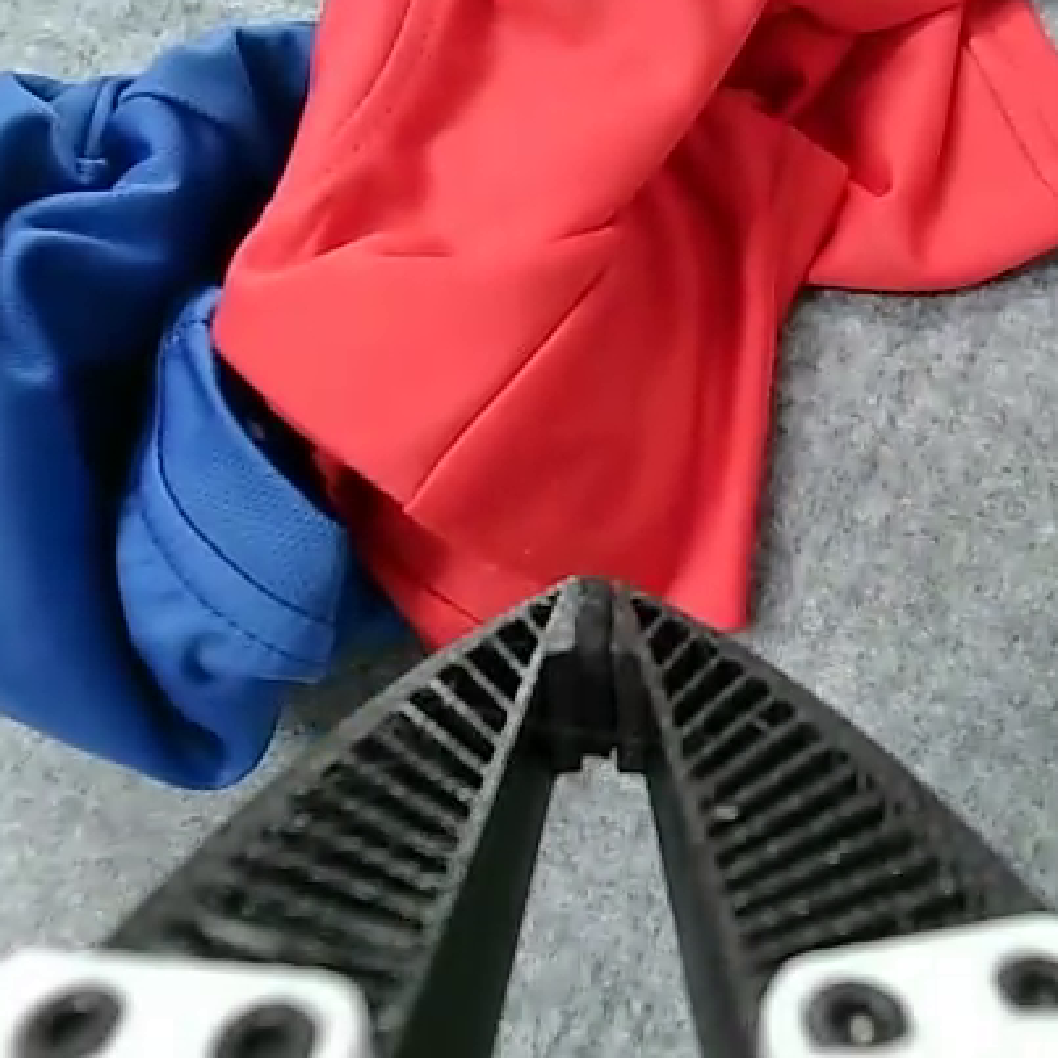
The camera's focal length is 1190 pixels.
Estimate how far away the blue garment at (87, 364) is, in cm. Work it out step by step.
Real size ≈ 13.1 cm
Opposite edges: (47, 80), (146, 771)
Size in the image = √((146 - 47)² + (771 - 80)²) = 698 px
Depth = focal length · real size / size in the image = 1190 · 13.1 / 698 = 22.3 cm
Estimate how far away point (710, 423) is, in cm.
24.1
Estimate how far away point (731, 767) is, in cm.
9.9
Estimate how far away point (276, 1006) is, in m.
0.072
